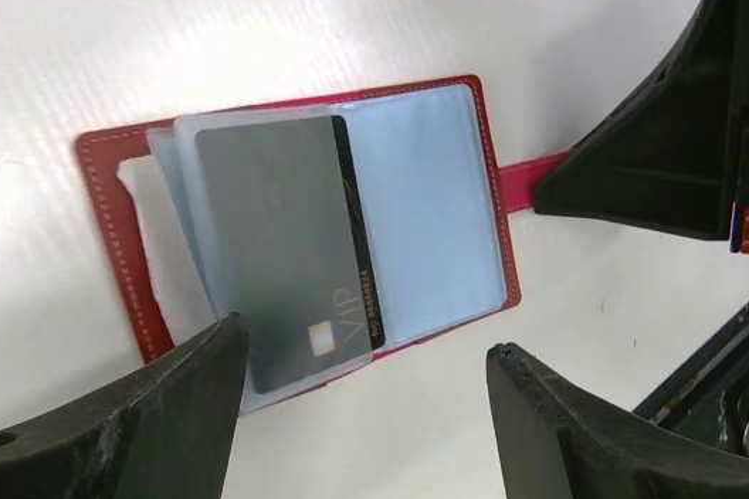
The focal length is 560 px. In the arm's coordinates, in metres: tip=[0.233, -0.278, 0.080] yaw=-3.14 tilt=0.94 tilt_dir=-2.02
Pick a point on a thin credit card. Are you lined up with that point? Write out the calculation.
Thin credit card: pixel (297, 278)
Where the gripper would land if lowered vertically: (303, 334)
Gap right in the picture ~ -0.002 m
Gap up in the picture ~ 0.019 m
Picture right, in the arm's axes = (cos(yaw), sin(yaw)) = (cos(-3.14), sin(-3.14)) = (-1.000, -0.002)
Picture up, in the arm's axes = (-sin(yaw), cos(yaw)) = (0.002, -1.000)
Move = gap right * picture right + gap up * picture up = -0.002 * (-1.000, -0.002) + 0.019 * (0.002, -1.000) = (0.002, -0.019) m
New position = tip + move = (0.233, -0.278) + (0.002, -0.019) = (0.235, -0.297) m
Length of the move = sqrt(0.002**2 + (-0.019)**2) = 0.019 m
Lined up (within 0.02 m)? 0.019 < 0.02, so yes
